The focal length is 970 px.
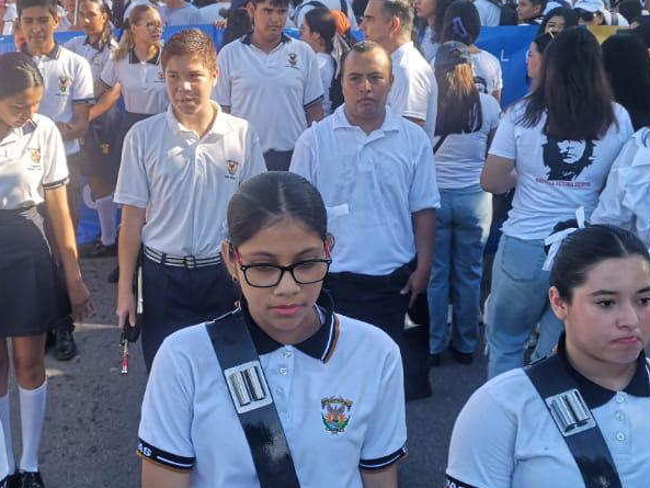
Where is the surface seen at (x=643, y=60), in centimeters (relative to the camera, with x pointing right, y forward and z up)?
(154, 482, 89)

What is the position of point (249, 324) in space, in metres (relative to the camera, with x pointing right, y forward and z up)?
(-0.16, 2.07, -0.17)

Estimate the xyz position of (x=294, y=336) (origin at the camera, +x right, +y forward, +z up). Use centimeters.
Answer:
(-7, 208, -20)

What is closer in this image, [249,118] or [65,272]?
[65,272]

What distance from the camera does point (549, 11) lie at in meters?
8.36

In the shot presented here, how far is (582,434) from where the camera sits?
2.09 m

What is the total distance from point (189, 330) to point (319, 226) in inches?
14.3

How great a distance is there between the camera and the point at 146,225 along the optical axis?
425cm

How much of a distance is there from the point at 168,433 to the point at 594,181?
295 centimetres

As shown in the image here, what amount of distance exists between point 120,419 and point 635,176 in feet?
9.50

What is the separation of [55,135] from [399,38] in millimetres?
2264

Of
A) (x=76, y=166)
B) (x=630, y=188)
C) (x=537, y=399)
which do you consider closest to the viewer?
(x=537, y=399)

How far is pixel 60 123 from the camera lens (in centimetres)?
671

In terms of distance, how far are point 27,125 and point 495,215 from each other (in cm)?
376

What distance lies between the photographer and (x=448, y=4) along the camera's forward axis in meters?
7.18

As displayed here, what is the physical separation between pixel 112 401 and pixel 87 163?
2.77 metres

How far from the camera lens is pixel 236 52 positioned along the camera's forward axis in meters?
6.10

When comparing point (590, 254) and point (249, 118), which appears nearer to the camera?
point (590, 254)

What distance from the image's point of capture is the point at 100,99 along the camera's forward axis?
722 centimetres

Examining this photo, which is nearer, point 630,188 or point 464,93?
point 630,188

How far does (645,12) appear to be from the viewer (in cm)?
1180

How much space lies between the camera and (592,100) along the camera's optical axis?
4.39m

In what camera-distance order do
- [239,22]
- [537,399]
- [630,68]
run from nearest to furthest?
[537,399], [630,68], [239,22]
